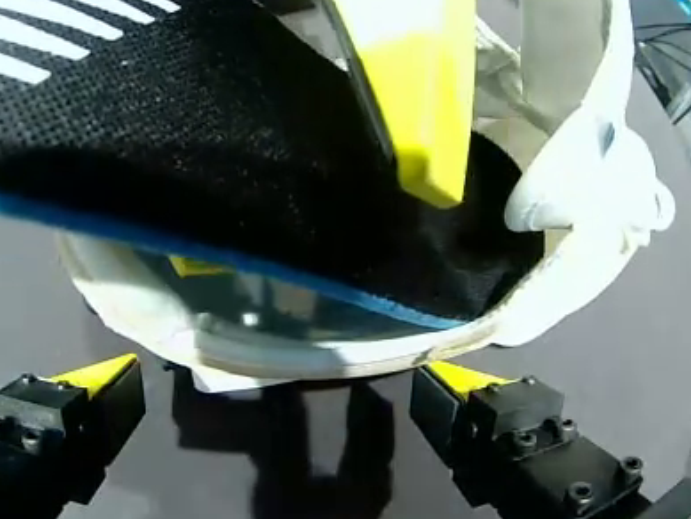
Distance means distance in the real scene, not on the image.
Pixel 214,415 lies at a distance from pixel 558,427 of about fourteen centimetres.
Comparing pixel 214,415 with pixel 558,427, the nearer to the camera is pixel 558,427.
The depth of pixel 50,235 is seventeen centimetres.
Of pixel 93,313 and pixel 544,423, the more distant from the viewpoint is pixel 93,313.
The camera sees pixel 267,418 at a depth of sixteen centimetres.
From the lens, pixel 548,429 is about seven centimetres away.
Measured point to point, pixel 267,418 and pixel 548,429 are twelve centimetres apart.
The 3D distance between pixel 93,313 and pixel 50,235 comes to six centimetres.
